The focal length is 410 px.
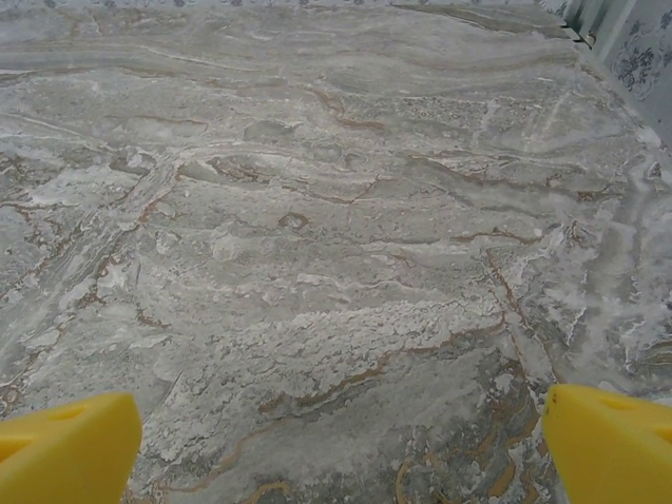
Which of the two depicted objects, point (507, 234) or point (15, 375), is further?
point (507, 234)

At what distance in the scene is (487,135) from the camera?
259 mm

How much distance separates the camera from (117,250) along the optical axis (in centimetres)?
19.7

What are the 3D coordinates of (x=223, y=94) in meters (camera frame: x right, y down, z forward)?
(-0.077, -0.108, 0.282)

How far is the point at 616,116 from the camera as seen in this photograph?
275 millimetres

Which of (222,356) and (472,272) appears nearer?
(222,356)

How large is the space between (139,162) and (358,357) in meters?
0.169

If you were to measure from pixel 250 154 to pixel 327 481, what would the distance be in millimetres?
177

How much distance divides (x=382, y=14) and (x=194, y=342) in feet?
1.093

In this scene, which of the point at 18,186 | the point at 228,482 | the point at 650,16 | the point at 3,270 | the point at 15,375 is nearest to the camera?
the point at 228,482

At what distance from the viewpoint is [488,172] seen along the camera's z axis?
236 millimetres

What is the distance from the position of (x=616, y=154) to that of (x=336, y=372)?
0.221 m

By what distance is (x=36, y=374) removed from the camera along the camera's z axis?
0.522ft

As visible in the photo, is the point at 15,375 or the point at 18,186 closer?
the point at 15,375

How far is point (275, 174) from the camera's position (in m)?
0.232

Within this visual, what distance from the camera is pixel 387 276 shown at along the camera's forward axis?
19.1 centimetres

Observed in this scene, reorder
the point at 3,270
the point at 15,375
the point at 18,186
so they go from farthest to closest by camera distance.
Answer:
the point at 18,186, the point at 3,270, the point at 15,375

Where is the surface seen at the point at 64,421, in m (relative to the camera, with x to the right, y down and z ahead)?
(-0.051, 0.032, 0.077)

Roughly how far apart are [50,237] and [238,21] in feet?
0.818

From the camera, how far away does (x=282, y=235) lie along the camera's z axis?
20.5 centimetres

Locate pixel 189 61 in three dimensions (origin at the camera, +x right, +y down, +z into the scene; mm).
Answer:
(-110, -143, 308)

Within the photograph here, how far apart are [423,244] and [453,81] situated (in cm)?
15.8

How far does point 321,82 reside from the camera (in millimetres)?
293
